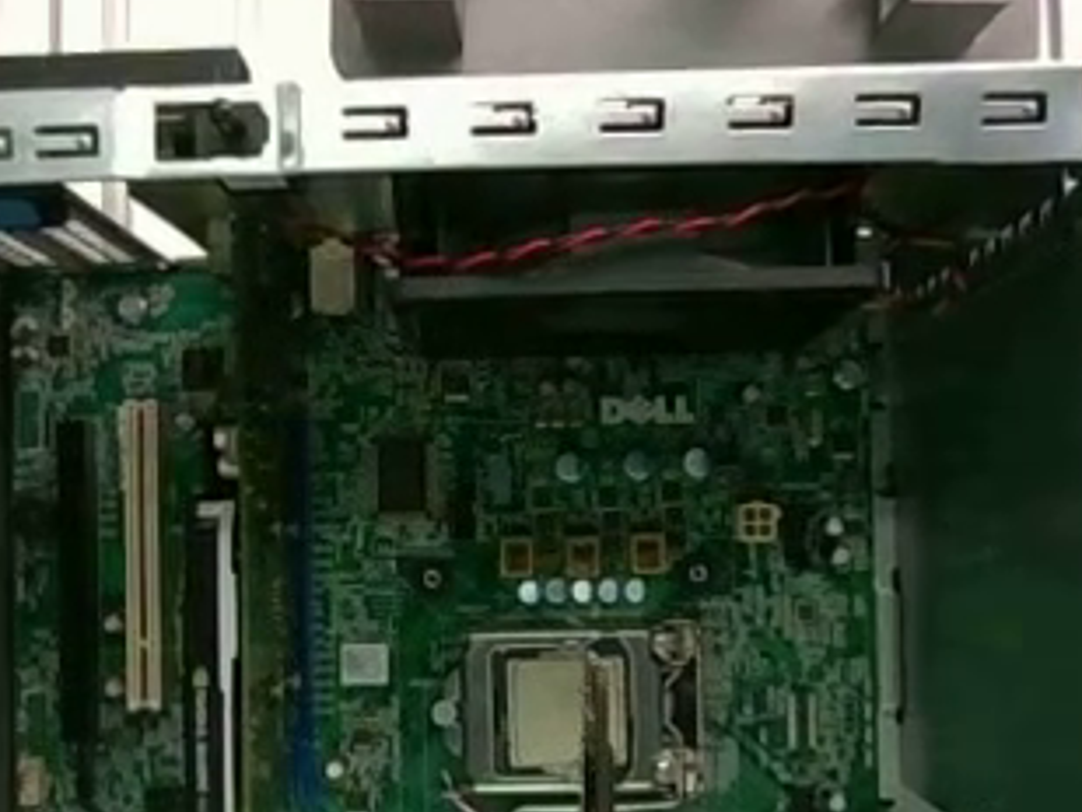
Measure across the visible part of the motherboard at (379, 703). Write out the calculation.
Real size ≈ 24.6 cm
Edges: (19, 703), (884, 703)
Size in the image = 884 - 19 = 865 px
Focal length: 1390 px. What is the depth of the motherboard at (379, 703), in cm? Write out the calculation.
Distance from the camera = focal length × real size / size in the image = 1390 × 24.6 / 865 = 39.5 cm
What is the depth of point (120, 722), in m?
0.39
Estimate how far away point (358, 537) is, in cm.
39.6
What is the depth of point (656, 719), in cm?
38.9
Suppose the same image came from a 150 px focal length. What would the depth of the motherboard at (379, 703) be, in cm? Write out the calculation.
Distance from the camera = focal length × real size / size in the image = 150 × 24.6 / 865 = 4.3 cm
